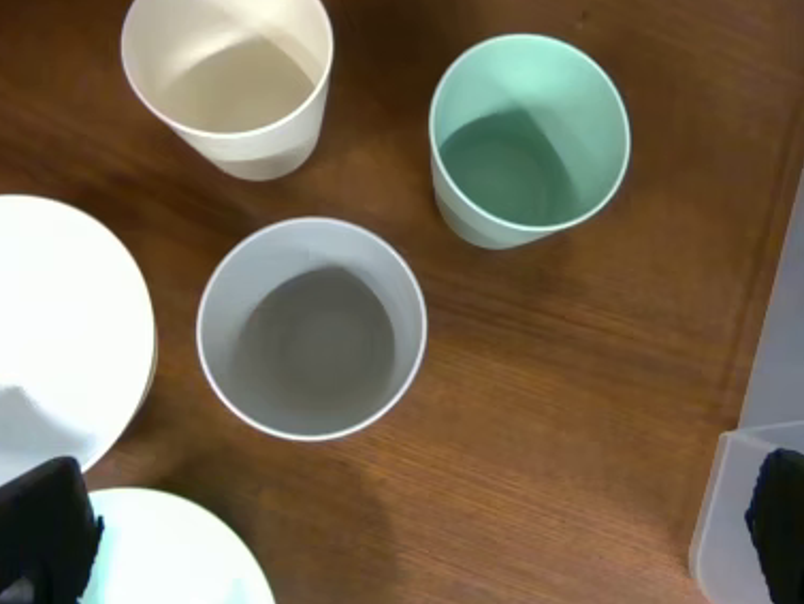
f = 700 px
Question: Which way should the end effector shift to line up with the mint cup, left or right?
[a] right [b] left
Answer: a

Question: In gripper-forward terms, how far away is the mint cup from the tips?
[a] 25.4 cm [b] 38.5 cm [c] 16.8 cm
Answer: a

